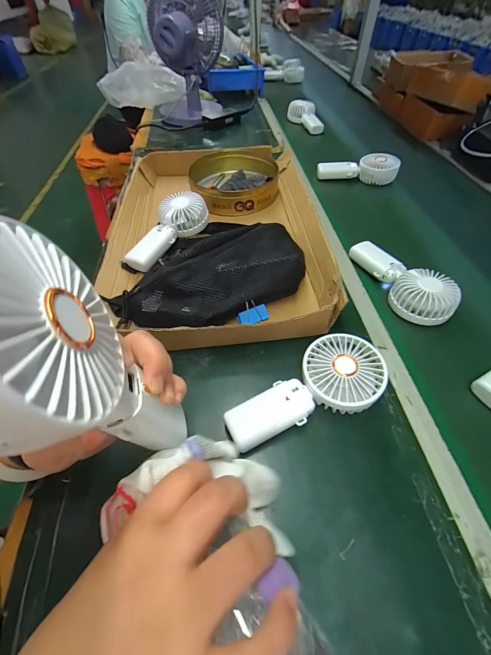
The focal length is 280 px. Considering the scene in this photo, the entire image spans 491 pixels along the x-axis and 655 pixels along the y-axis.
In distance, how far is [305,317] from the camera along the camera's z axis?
34.1 cm

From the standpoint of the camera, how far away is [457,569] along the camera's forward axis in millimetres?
237

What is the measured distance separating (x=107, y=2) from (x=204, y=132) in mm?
861

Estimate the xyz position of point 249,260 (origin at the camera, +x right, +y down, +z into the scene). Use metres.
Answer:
(0.006, -0.096, 0.407)

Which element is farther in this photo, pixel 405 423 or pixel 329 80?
pixel 329 80

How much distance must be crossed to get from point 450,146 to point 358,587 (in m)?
0.994

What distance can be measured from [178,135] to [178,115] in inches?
3.97

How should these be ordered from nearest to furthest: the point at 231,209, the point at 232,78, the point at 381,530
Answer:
1. the point at 381,530
2. the point at 231,209
3. the point at 232,78

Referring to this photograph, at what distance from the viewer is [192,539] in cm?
13.6

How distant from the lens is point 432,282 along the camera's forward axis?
0.406 meters

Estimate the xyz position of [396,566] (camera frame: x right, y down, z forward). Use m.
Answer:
(0.128, 0.203, 0.240)

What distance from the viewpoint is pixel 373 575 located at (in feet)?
0.776

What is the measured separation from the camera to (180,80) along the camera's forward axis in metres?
0.904

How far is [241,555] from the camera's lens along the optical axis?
0.435ft

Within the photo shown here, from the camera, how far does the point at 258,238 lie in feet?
1.374

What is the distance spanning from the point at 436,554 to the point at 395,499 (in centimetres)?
4.6

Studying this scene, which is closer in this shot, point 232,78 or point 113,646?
point 113,646

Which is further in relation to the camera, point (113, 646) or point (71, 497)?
point (71, 497)

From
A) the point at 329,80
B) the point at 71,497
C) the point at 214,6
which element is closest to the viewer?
the point at 71,497

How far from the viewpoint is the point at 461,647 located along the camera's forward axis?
8.25 inches

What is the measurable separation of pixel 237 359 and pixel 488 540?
29.9 cm

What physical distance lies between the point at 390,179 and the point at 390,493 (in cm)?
66.1

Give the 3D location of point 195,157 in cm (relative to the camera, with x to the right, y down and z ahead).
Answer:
(-11.3, -38.6, 64.0)
